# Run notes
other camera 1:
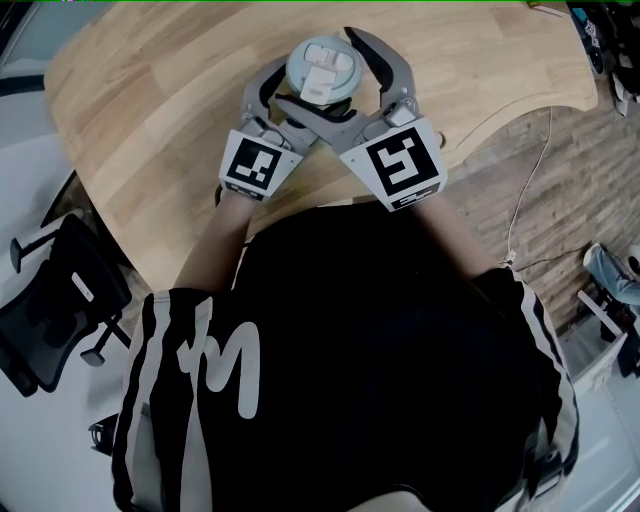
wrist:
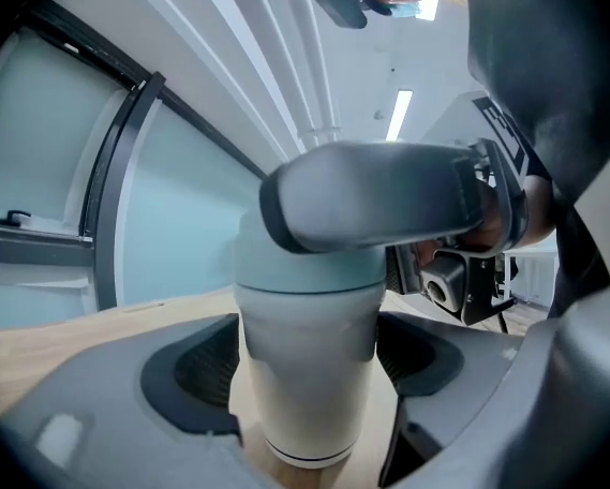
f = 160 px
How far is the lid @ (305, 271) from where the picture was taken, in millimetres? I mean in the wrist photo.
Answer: roughly 58 mm
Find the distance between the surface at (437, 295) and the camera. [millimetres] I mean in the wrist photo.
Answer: roughly 96 mm
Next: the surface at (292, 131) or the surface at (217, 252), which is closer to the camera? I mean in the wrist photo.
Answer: the surface at (217, 252)
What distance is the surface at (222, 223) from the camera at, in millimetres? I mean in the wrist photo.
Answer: roughly 1209 mm
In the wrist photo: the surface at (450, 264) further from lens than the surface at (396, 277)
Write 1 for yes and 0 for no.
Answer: 0
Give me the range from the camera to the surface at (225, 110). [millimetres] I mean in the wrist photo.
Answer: roughly 817 mm
